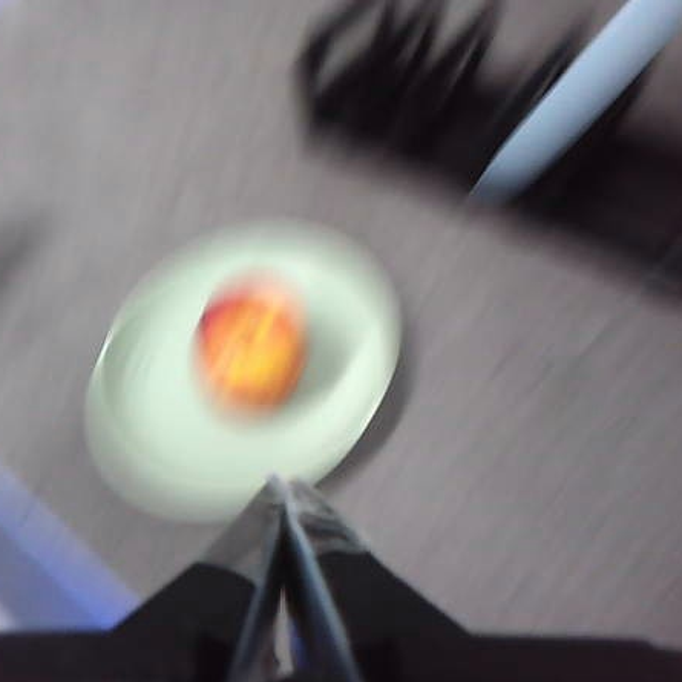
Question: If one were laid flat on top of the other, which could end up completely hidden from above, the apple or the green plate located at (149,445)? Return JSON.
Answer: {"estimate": "the apple"}

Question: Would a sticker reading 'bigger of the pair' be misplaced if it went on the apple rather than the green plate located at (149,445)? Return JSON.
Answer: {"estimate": "yes"}

